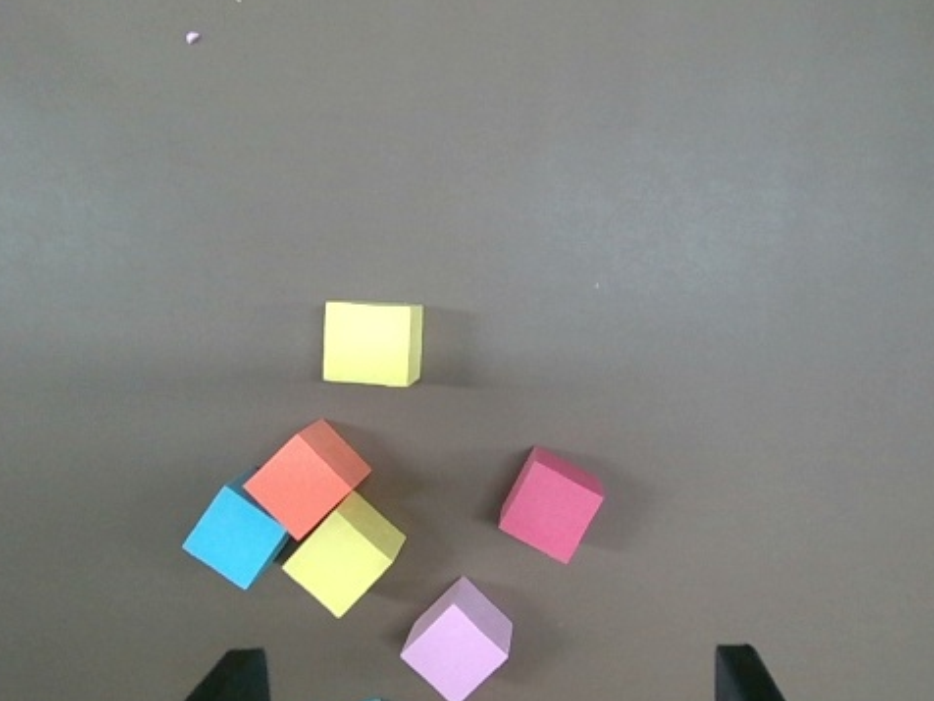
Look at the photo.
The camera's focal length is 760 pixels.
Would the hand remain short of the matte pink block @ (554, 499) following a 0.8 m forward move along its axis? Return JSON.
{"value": false}
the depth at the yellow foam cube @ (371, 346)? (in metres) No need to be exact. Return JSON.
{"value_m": 0.55}
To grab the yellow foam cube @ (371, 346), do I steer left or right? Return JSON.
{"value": "left"}
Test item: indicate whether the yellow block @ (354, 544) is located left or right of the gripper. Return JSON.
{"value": "left"}
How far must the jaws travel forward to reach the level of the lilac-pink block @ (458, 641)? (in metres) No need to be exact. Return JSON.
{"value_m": 0.39}
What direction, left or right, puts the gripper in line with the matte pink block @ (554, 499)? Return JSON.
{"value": "right"}
